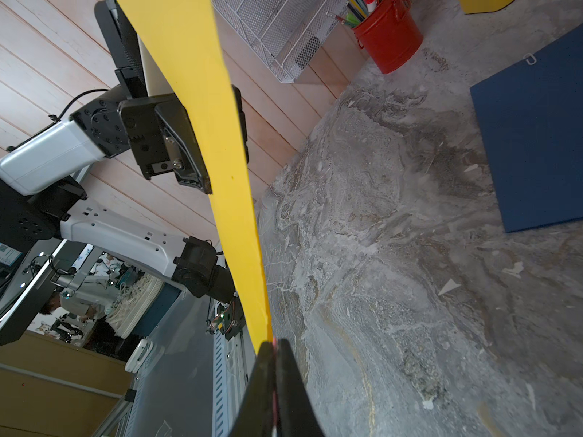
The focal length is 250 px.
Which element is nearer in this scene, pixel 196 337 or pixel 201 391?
pixel 201 391

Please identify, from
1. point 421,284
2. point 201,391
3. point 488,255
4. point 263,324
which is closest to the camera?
point 263,324

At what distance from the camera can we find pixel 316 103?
710 mm

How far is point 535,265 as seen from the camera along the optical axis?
0.22 metres

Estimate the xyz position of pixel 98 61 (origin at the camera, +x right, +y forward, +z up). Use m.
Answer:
(-0.479, 0.568, 0.362)

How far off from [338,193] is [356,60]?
42.4 cm

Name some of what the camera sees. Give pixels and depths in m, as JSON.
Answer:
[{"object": "silvery paperclip", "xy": [529, 58], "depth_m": 0.306}, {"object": "blue document", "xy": [561, 132], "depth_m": 0.253}, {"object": "thin reddish clip", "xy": [275, 393], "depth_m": 0.071}]

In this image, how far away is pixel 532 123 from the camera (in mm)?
275

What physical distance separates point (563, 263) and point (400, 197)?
17.7cm

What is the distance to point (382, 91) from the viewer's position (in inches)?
21.00

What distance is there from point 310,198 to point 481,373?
396mm

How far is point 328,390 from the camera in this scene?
0.29m

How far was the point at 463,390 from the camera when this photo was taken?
210 mm

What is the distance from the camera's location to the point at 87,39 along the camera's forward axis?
547 mm

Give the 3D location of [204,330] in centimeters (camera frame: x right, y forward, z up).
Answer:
(-22.3, 60.6, -26.4)

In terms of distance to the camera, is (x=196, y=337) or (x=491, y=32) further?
(x=196, y=337)

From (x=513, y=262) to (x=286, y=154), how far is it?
23.79 inches

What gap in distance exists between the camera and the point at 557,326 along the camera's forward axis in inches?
7.68
